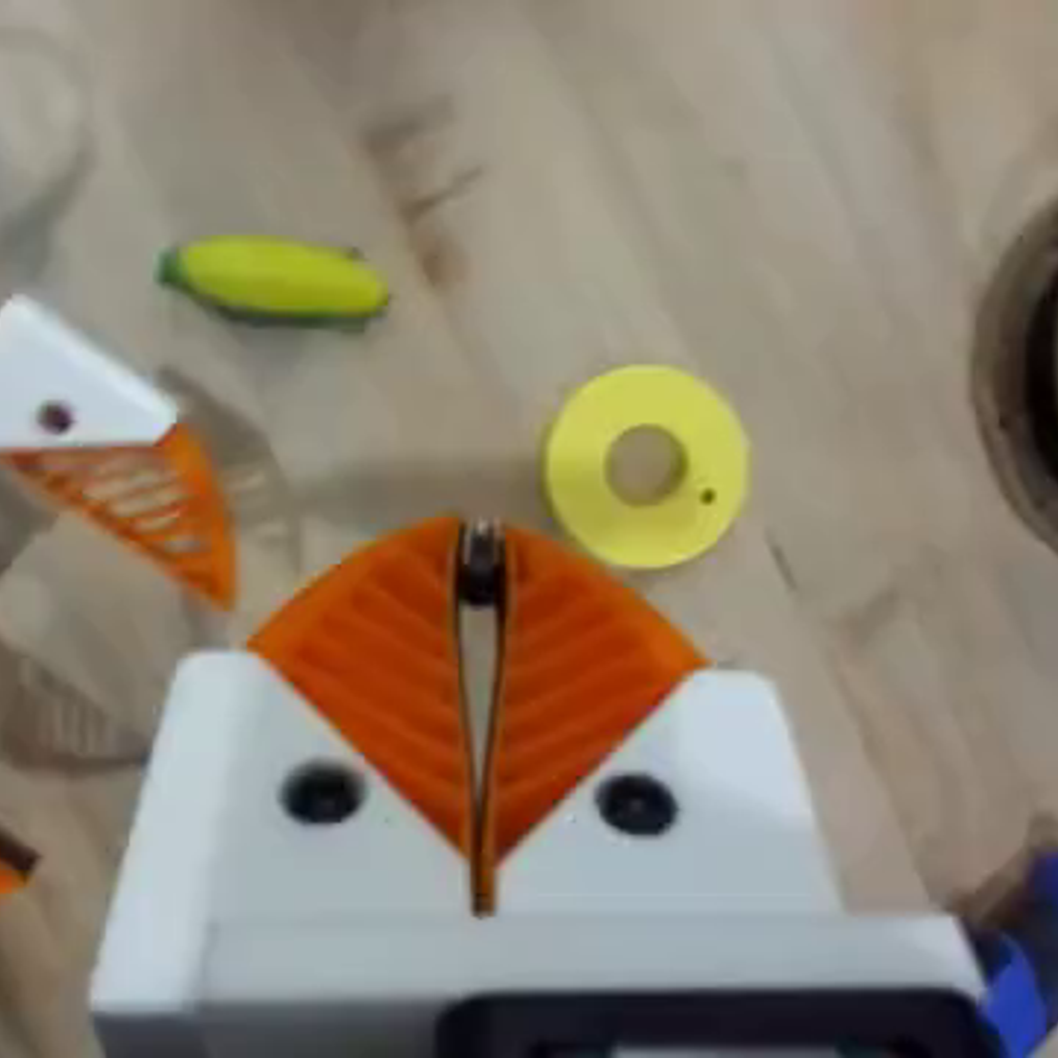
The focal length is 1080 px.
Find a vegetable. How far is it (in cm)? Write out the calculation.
Location: (274, 280)
Endpoints: (156, 275), (385, 284)
Span in pixels = sqrt((385 - 156)^2 + (284 - 275)^2) = 229 px
Physical span ≈ 9.3 cm
Depth = focal length * physical span / span in pixels = 1080 * 9.3 / 229 = 43.9 cm
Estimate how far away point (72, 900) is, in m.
0.469
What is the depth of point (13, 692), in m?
0.464
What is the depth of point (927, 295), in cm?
48.8
